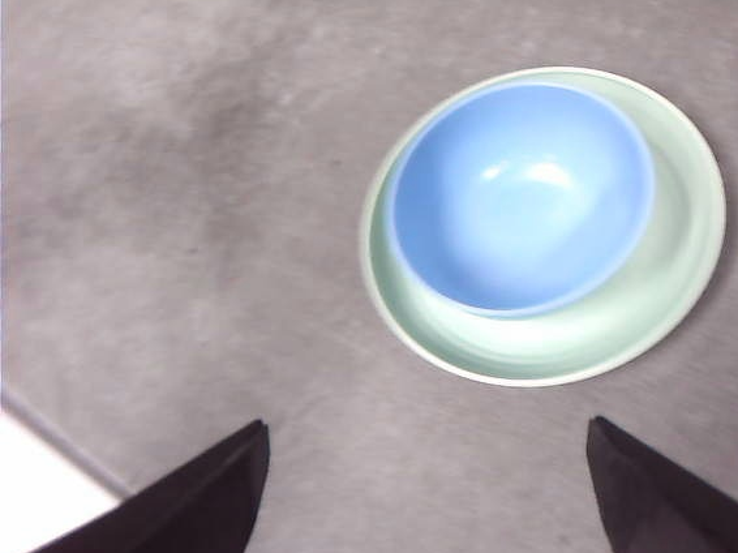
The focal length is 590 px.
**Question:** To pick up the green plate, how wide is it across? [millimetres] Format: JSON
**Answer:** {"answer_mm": 204}

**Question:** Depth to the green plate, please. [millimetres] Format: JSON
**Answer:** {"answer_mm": 323}

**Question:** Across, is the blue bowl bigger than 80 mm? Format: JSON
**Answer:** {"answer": true}

